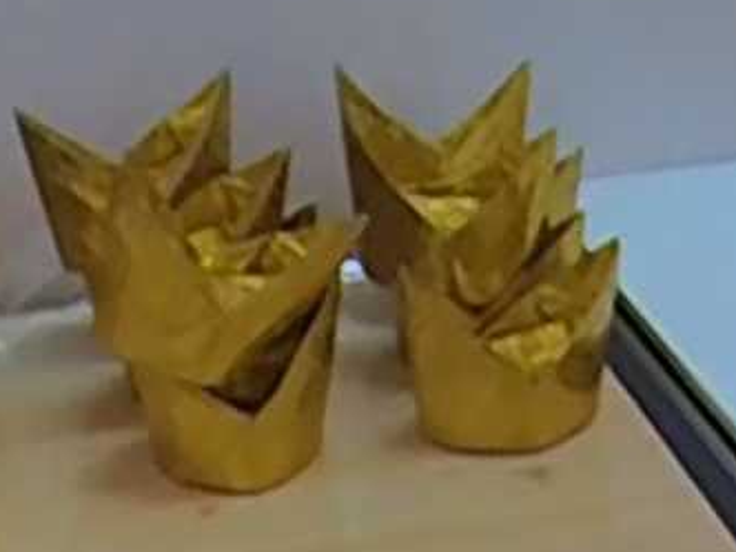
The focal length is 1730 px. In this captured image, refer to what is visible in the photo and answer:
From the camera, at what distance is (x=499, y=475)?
424mm

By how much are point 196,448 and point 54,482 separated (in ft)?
0.123

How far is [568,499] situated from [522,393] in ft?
0.096

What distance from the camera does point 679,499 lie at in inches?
16.29

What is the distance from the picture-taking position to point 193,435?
418 mm

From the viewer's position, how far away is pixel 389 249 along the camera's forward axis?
17.81 inches

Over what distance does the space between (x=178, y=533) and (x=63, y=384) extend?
85 millimetres

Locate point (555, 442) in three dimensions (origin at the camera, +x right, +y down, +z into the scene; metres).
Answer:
(0.047, 0.042, 0.435)

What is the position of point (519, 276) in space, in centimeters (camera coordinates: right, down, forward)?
(4.0, 0.0, 45.3)

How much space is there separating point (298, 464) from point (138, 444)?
0.042 metres

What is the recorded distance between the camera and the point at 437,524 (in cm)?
40.5

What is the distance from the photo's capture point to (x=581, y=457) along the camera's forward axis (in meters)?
0.432

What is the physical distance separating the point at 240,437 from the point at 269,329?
1.14 inches

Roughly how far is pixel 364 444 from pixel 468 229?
6.2 cm

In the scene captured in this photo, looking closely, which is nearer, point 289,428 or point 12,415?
point 289,428

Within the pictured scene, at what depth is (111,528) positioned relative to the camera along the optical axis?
411 millimetres

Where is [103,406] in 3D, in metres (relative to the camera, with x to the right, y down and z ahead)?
(-0.071, 0.035, 0.468)

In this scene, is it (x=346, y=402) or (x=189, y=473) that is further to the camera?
(x=346, y=402)

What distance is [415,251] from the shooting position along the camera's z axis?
1.460 ft

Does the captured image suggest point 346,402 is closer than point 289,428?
No

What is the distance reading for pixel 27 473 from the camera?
436 mm
